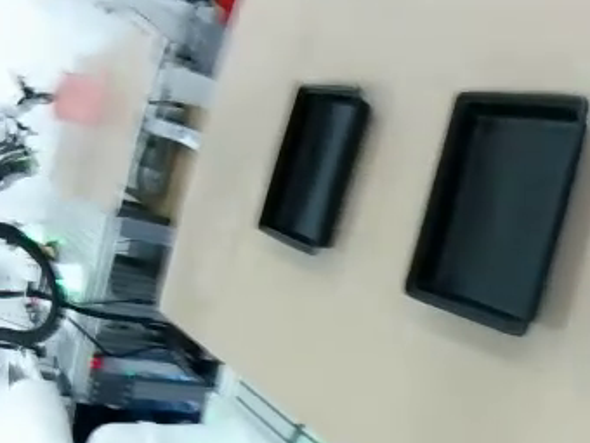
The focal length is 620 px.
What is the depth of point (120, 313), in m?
1.867
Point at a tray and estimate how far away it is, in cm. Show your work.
Location: (511, 155)
Edge pixels: (466, 316), (527, 95)
Apparent size = sqrt((527 - 466)^2 + (316 - 95)^2) = 229 px
Actual size ≈ 19.1 cm
Depth = focal length * actual size / apparent size = 620 * 19.1 / 229 = 51.7 cm
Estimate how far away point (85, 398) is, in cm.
192.9
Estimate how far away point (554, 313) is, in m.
0.467
